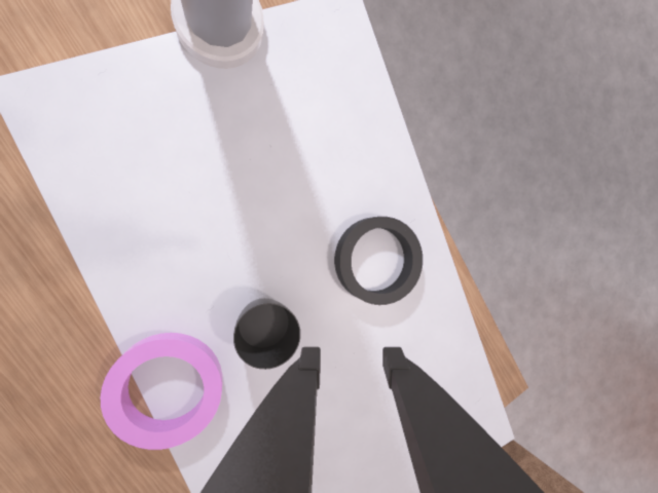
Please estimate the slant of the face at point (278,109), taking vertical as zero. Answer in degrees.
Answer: 90
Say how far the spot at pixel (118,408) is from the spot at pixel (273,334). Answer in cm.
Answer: 16
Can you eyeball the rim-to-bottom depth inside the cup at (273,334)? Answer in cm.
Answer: 5
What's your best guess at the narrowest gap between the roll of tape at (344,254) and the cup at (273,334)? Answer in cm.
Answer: 7
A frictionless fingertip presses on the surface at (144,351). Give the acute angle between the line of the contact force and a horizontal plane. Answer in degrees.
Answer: 90
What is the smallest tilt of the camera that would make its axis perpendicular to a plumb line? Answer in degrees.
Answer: 75
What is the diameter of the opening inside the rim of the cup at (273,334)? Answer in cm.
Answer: 6
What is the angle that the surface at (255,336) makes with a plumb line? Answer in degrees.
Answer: 90
